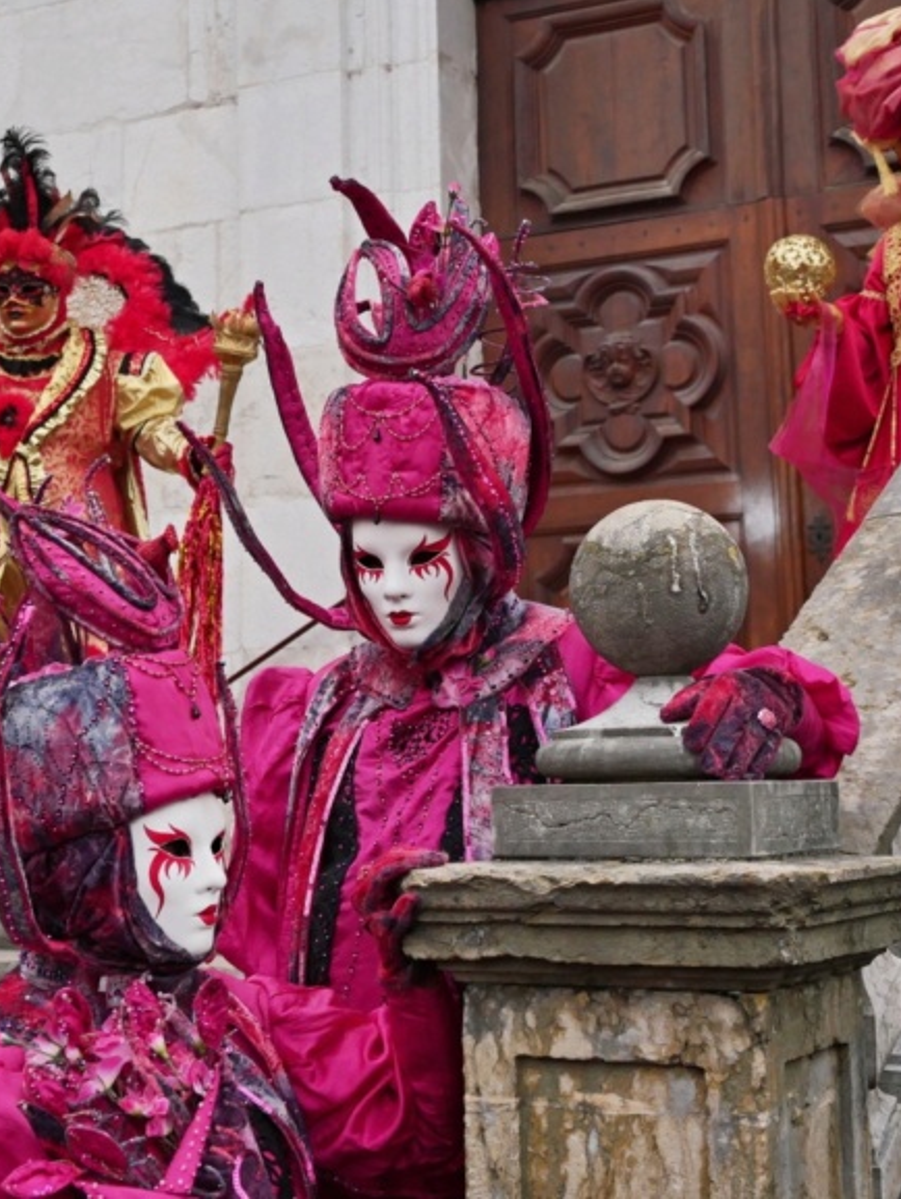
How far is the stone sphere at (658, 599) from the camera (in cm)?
247.5
